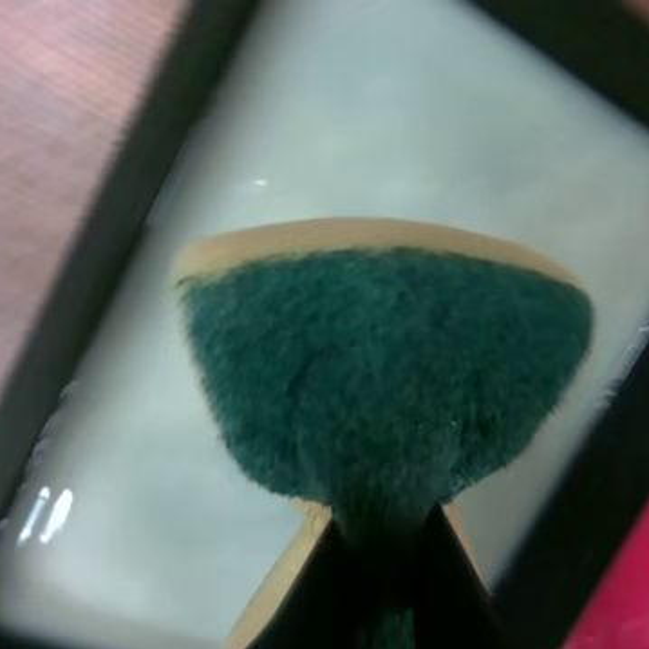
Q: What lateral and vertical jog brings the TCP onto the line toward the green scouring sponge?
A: right 0.1 cm, up 3.9 cm
